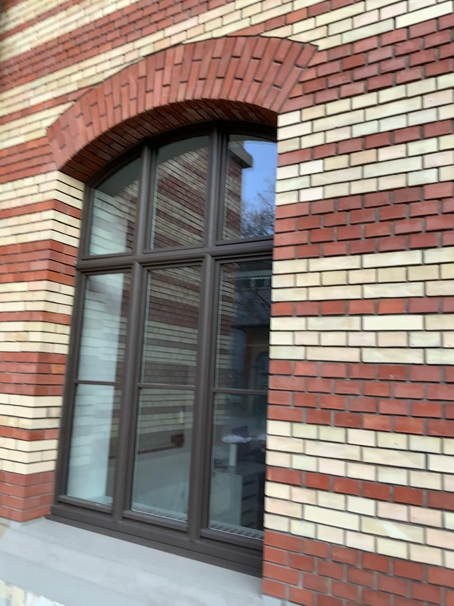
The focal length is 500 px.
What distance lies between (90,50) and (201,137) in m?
1.01

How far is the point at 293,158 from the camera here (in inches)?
100

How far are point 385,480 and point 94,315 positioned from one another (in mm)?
2552

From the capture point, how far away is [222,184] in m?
3.08

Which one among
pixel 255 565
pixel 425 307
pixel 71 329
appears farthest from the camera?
pixel 71 329

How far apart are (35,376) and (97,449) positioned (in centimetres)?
85

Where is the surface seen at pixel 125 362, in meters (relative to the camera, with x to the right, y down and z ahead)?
(-0.64, 0.42, 3.22)

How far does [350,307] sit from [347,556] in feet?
3.45

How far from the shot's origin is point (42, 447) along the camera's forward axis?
3.32 meters

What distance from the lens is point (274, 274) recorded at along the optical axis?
2.50 metres

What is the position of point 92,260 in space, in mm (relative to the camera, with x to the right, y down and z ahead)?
(-954, -257, 3588)

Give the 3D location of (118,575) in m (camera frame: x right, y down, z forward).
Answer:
(-0.56, 1.44, 2.60)

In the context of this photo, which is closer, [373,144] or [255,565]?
[373,144]

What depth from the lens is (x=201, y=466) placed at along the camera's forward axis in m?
2.84

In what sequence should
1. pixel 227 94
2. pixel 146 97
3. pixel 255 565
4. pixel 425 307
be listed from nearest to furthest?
pixel 425 307, pixel 255 565, pixel 227 94, pixel 146 97

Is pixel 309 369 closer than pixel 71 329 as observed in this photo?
Yes

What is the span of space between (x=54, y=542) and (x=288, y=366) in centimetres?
180

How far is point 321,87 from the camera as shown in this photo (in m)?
2.52

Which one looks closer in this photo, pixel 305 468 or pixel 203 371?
pixel 305 468

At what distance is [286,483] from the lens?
2.29 m

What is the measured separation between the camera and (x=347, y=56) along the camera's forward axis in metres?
2.47

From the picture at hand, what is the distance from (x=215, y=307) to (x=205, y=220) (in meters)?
0.53

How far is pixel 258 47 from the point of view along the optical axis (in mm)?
2762
